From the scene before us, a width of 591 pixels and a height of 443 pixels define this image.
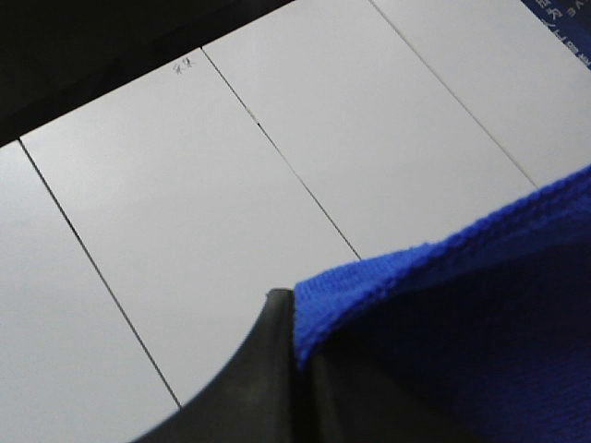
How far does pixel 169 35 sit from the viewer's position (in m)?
2.171

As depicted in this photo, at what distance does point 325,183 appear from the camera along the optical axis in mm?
889

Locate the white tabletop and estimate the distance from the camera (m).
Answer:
(231,185), 0.865 m

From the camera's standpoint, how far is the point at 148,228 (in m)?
0.820

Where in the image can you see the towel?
(461, 304)

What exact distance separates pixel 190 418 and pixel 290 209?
0.798m

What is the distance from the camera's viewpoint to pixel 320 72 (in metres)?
0.979

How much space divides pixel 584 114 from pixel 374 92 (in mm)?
463

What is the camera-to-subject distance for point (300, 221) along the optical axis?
0.857 m

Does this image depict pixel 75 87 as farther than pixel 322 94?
Yes

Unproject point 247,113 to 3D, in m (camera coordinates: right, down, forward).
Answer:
(-0.095, -0.179, 0.924)

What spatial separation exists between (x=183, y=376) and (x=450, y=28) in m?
0.922

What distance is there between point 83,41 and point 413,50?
66.57 inches

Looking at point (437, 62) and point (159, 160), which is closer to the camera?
point (159, 160)

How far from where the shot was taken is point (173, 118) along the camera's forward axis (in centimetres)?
90.2

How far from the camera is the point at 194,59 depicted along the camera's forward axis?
0.955 meters

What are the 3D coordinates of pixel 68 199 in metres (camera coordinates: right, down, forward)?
(-0.403, -0.003, 0.824)

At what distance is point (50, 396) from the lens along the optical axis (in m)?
0.714

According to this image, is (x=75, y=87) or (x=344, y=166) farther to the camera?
(x=75, y=87)
